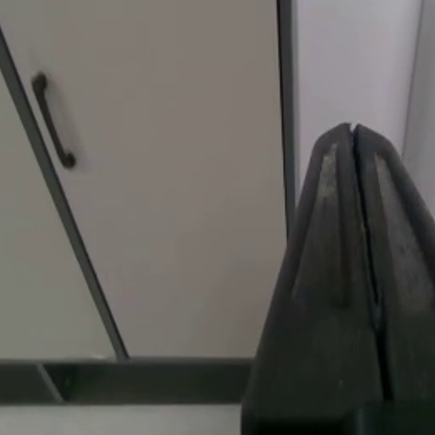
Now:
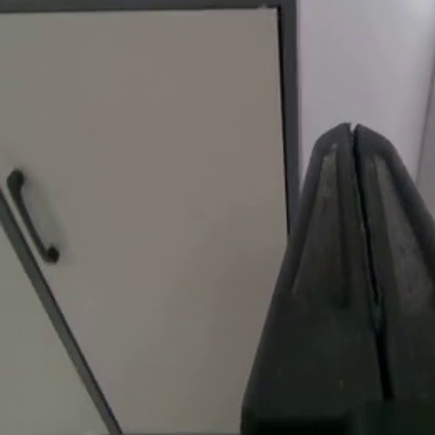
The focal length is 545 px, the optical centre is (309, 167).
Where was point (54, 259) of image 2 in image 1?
[71, 164]
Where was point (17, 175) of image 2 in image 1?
[41, 78]
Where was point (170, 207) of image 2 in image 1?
[178, 113]
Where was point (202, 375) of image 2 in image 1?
[203, 294]
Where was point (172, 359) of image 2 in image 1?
[176, 275]
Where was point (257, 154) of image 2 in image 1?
[256, 60]
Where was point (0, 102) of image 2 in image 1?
[30, 6]
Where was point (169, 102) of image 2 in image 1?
[179, 7]
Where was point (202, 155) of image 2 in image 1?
[207, 61]
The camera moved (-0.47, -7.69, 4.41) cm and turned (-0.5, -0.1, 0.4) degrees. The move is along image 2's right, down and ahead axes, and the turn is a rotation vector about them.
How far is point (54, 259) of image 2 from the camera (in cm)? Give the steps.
Same point in image 1: (71, 164)
Lens distortion: small
With the camera's turn undone = (71, 164) rotated by (0.5, 0.1, -0.4) degrees = (72, 161)
Parallax in y = 161 − 259 = -98 px
Pixels from centre = 161 − 167 = -6 px
Depth = (focal length × move down − pixels from centre × move ahead) / parallax = (545 × (-7.69) − (-6) × 4.41) / (-98) = (-4191.05 − (-26.46)) / (-98) = -4164.59 / (-98) = 42.5 cm
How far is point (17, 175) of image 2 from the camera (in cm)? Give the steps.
Same point in image 1: (41, 78)
Lens distortion: small
With the camera's turn undone = (41, 78) rotated by (0.5, 0.1, -0.4) degrees = (41, 75)
Parallax in y = 75 − 175 = -100 px
Pixels from centre = 75 − 167 = -92 px
Depth = (focal length × move down − pixels from centre × move ahead) / parallax = (545 × (-7.69) − (-92) × 4.41) / (-100) = (-4191.05 − (-405.72)) / (-100) = -3785.33 / (-100) = 37.9 cm
